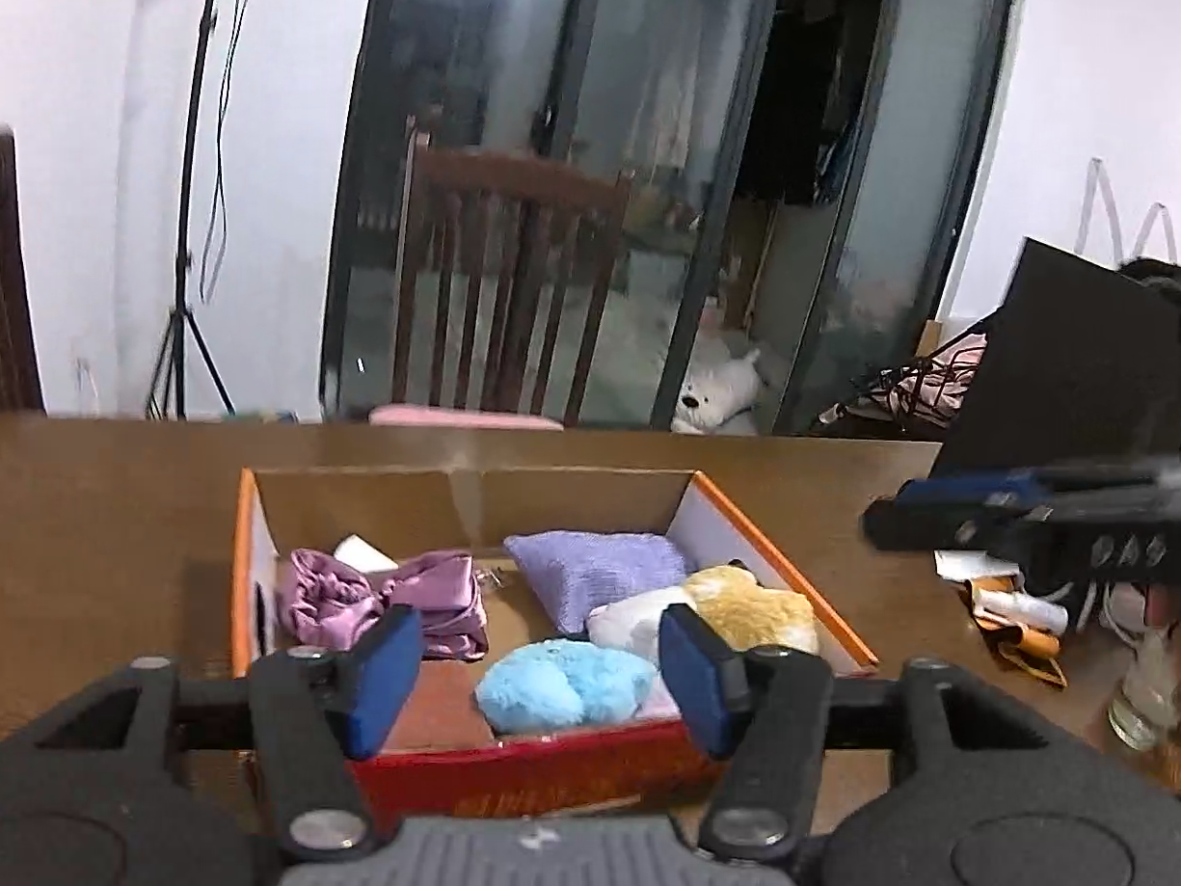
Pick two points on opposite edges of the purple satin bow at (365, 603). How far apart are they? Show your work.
Physical size ≈ 11.6 cm
Opposite edges: (279, 603), (481, 605)
Apparent size = √((481 - 279)² + (605 - 603)²) = 202 px
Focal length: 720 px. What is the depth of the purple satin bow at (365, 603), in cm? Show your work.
Distance = focal length × physical size / apparent size = 720 × 11.6 / 202 = 41.3 cm
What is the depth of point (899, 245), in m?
2.48
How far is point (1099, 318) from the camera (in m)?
0.54
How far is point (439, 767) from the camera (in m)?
0.27
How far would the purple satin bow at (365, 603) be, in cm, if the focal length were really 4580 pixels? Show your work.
Distance = focal length × physical size / apparent size = 4580 × 11.6 / 202 = 263.0 cm
